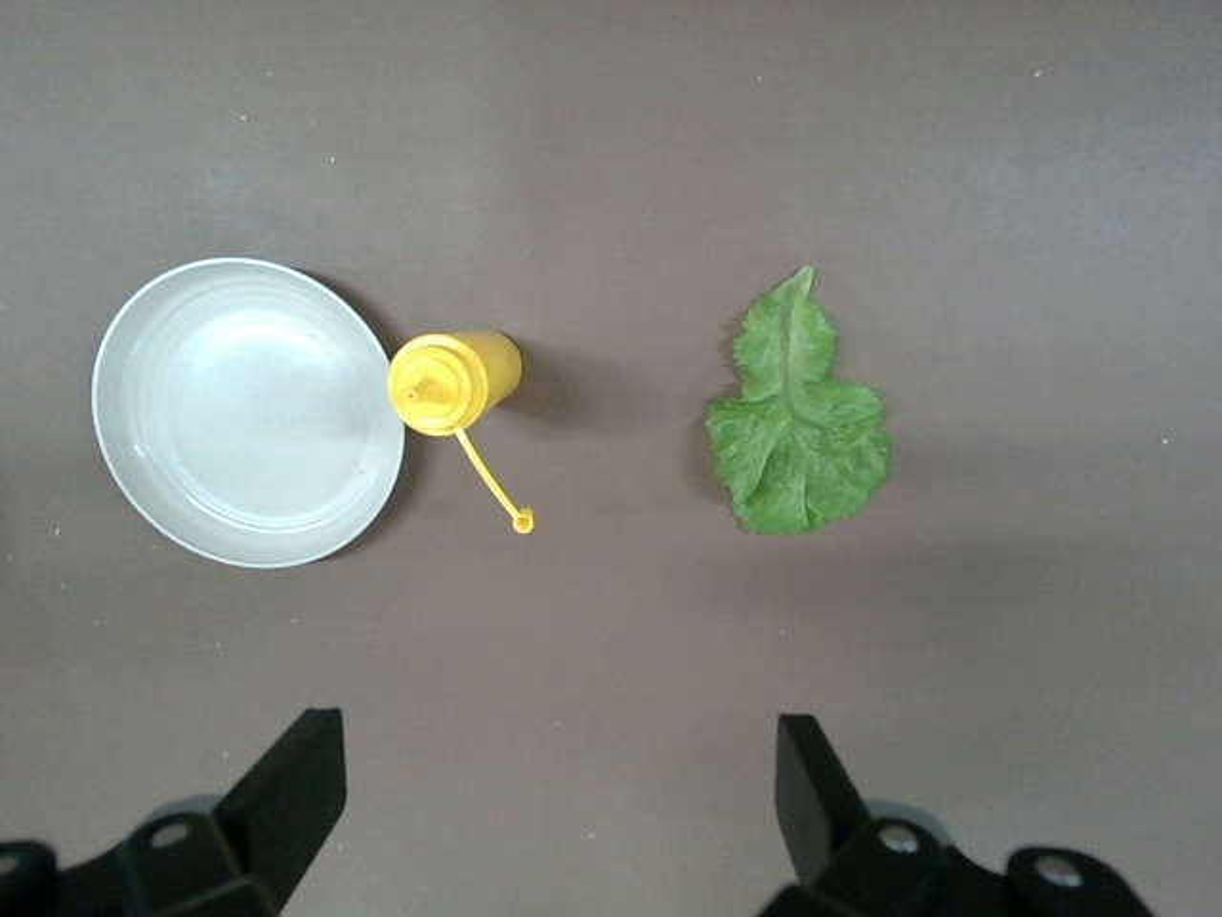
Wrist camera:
**If the yellow squeeze bottle at (453, 379) is towed to the left on screen, is it being pulled toward the green lettuce leaf? Return JSON.**
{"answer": "no"}

**Suppose the green lettuce leaf is pushed on its right side, camera view. Does it slide toward the yellow squeeze bottle at (453, 379)? Return JSON.**
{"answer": "yes"}

**Suppose a robot must pull the beige plate at (249, 411), not push it, so it ends up further off-centre in the image. Which side of the beige plate at (249, 411) should the gripper hold, left or right? Return JSON.**
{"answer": "left"}

**Would turning the camera right swing it away from or toward the beige plate at (249, 411)? Return JSON.**
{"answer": "away from"}

